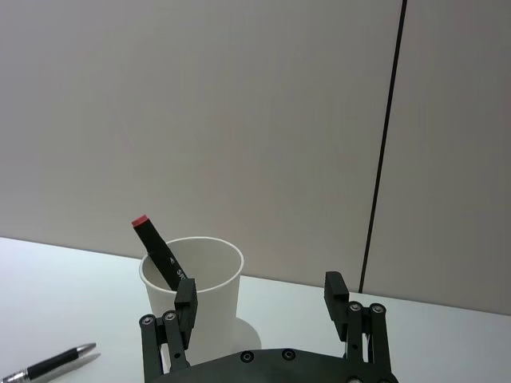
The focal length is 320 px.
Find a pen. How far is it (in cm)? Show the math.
Pixel: (164, 259)
Edge pixels: (151, 258), (168, 247)
Apparent size = sqrt((168 - 151)^2 + (258 - 247)^2) = 20 px
True size: about 1.7 cm
Depth = focal length * true size / apparent size = 320 * 1.7 / 20 = 27.2 cm
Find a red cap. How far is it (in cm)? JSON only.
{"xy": [140, 219], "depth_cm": 27.9}
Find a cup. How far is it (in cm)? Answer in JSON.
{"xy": [211, 261], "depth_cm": 31.3}
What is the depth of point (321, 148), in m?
0.361
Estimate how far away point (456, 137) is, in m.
0.321
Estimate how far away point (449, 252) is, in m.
0.367
